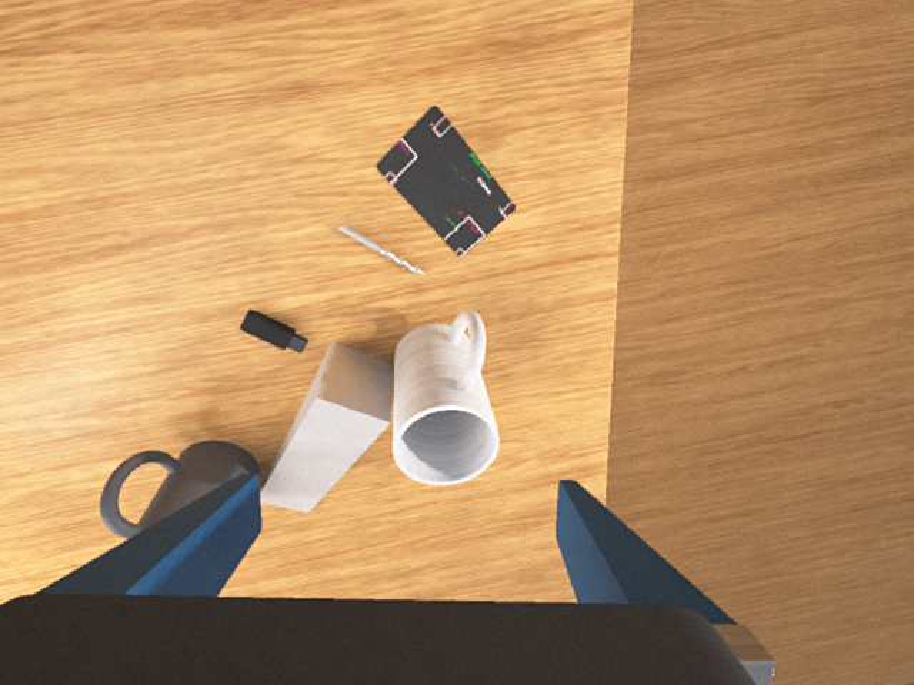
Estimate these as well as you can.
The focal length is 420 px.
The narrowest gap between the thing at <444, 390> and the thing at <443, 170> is 0.042 metres.
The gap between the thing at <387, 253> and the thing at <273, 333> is 0.086 metres.
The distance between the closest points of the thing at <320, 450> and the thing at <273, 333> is 0.016 metres.
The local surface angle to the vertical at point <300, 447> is 70 deg.
